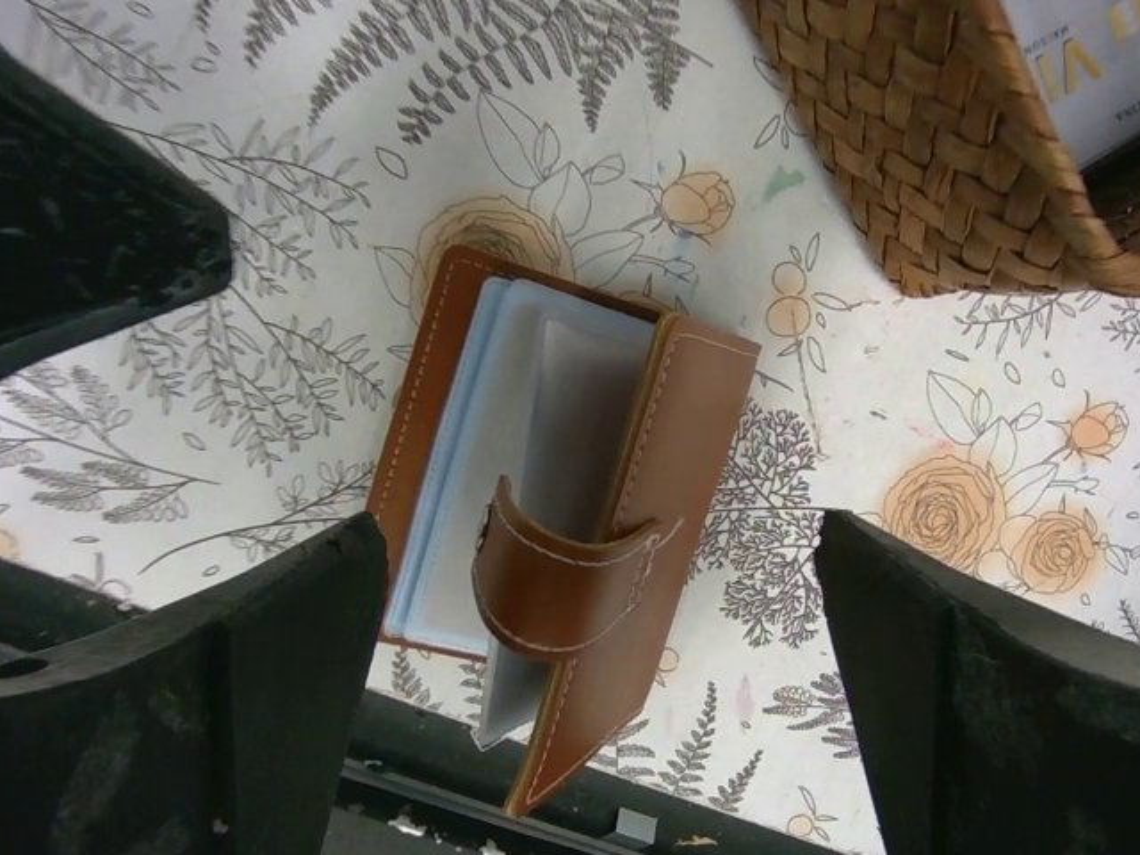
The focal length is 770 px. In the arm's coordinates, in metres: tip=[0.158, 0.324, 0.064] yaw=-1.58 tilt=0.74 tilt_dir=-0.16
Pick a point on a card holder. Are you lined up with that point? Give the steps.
Card holder: at (563, 419)
Where the gripper would land if lowered vertically: (601, 531)
Gap right in the picture ≈ -0.006 m
Gap up in the picture ≈ 0.020 m
Picture right, in the arm's axes = (cos(yaw), sin(yaw)) = (cos(-1.58), sin(-1.58)) = (-0.009, -1.000)
Picture up, in the arm's axes = (-sin(yaw), cos(yaw)) = (1.000, -0.009)
Move = gap right × picture right + gap up × picture up = -0.006 × (-0.009, -1.000) + 0.020 × (1.000, -0.009) = (0.020, 0.006) m
New position = tip + move = (0.158, 0.324) + (0.020, 0.006) = (0.178, 0.330) m
Distance to move = √(0.020² + 0.006²) = 0.021 m
Lined up (within 0.02 m)? 0.021 ≥ 0.02, so no
